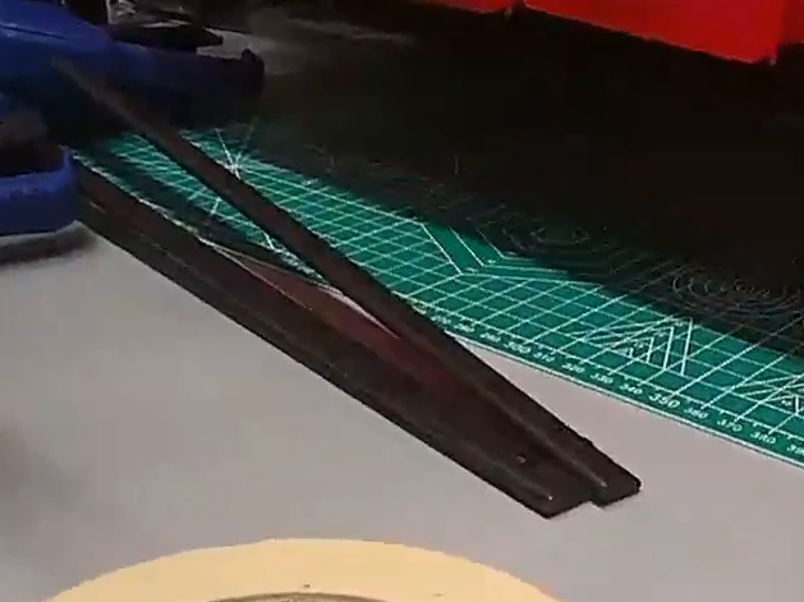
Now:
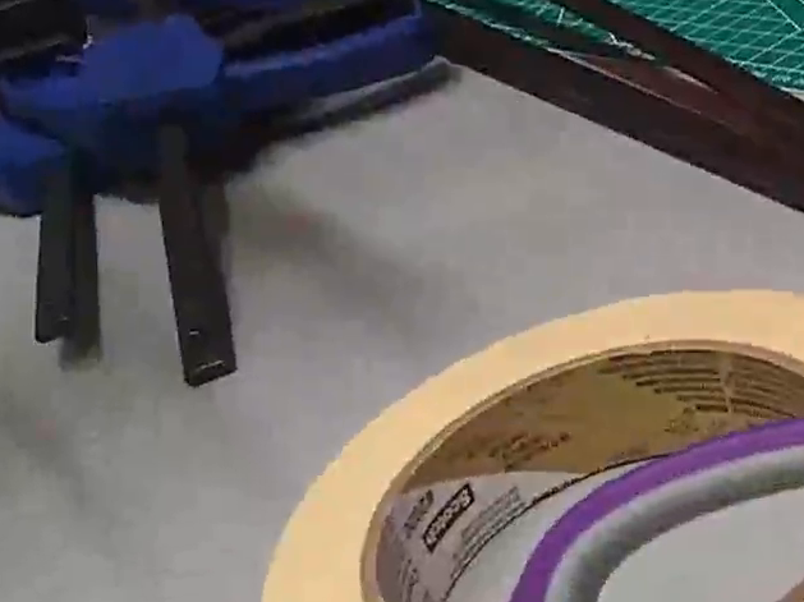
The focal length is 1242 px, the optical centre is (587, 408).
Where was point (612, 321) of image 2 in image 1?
[263, 561]
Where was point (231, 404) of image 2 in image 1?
out of view
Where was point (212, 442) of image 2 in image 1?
out of view
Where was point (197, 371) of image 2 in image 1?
out of view
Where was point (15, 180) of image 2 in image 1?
out of view
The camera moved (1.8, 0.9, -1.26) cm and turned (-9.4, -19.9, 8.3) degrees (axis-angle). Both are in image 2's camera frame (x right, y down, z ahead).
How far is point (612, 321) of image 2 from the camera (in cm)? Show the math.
Match in image 1: (263, 561)
Lens distortion: small
Without the rotation = (263, 561) rotated by (9.4, 19.9, -8.3) degrees = (712, 366)
Shift in x = 712 - 612 = 100 px
Pixels from centre = 712 - 587 = 125 px
Depth = (focal length * move right - pixels from centre * move ahead) / shift = (1242 * 1.8 - 125 * (-1.26)) / 100 = (2235.6 - (-157.5)) / 100 = 2393.1 / 100 = 23.9 cm
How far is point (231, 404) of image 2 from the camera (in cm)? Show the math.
Match in image 1: out of view, so can't triangulate
Depth by eye ~ 30.0 cm
